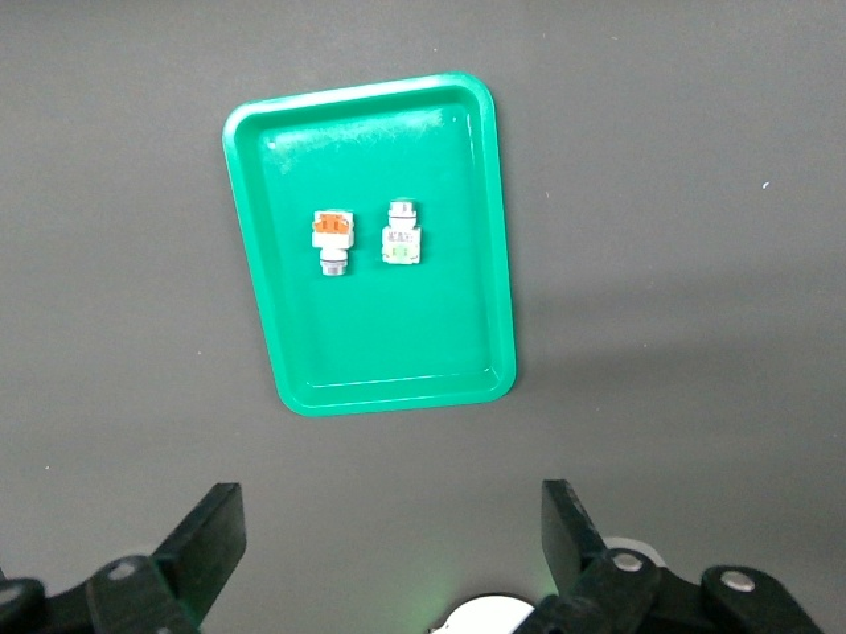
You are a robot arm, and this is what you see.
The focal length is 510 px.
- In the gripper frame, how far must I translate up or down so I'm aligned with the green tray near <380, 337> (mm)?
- 10 millimetres up
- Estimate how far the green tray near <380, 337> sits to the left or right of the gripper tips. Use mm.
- 43 millimetres to the left
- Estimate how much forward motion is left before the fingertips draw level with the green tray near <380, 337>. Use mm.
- roughly 411 millimetres
